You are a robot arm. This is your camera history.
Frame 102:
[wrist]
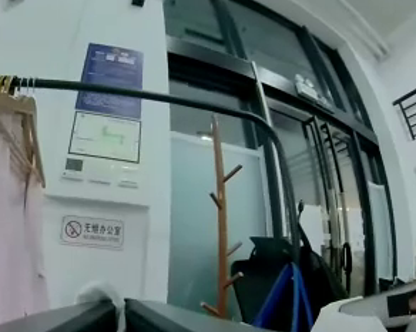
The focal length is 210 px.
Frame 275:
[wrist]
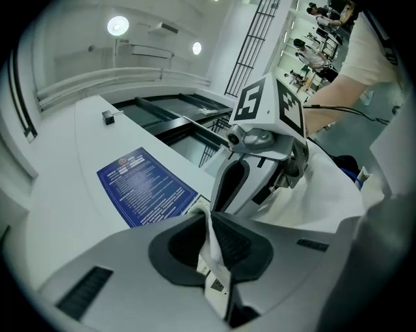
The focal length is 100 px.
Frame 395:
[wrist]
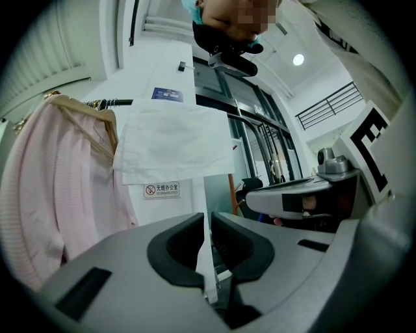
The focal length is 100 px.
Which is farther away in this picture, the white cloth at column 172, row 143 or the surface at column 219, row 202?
the surface at column 219, row 202
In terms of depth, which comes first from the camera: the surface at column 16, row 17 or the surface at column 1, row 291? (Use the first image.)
the surface at column 1, row 291
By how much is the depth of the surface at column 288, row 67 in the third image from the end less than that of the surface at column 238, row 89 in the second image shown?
877 millimetres
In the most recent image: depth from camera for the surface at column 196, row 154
around 320 millimetres
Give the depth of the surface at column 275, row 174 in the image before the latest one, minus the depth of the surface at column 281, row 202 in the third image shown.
24 millimetres
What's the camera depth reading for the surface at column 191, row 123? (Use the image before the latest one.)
around 1560 millimetres
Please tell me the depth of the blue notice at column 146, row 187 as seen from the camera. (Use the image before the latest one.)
around 400 millimetres
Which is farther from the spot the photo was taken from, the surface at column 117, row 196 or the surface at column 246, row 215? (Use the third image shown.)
the surface at column 246, row 215
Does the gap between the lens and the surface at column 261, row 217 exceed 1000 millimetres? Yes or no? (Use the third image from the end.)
yes
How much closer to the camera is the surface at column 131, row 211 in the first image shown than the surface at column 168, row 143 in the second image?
490 millimetres
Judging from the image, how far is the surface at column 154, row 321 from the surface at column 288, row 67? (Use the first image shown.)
around 3468 millimetres
